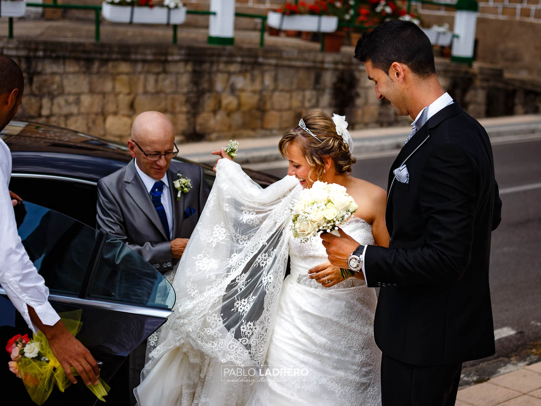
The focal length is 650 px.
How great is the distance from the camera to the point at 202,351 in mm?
3111

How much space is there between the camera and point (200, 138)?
12656mm

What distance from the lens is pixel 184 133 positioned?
489 inches

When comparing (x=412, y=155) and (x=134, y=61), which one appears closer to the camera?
(x=412, y=155)

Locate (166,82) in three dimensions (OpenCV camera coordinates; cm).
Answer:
(-193, -222, 1200)

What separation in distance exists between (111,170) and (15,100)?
1.57 metres

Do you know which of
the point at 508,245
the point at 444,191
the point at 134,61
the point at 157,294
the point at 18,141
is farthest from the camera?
the point at 134,61

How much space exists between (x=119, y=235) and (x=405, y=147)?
5.88 ft

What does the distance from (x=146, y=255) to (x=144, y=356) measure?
54cm

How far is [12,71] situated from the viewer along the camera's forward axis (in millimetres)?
2607

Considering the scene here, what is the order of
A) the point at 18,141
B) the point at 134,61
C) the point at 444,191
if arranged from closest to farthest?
the point at 444,191
the point at 18,141
the point at 134,61

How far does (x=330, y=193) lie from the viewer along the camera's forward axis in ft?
8.58

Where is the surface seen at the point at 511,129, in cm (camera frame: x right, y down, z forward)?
(549, -167, 1482)

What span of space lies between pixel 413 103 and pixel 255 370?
4.74ft

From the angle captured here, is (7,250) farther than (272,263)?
No

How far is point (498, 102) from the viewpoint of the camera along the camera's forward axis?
16.8 meters

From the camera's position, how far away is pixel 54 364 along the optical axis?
255 centimetres

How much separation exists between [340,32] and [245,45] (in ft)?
6.99

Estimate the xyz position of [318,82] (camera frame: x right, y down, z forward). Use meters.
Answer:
(1.01, -2.56, 13.81)

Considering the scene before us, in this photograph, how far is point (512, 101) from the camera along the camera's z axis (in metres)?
17.0

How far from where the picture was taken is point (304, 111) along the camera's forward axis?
1376 cm

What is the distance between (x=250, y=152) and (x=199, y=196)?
7.62 m
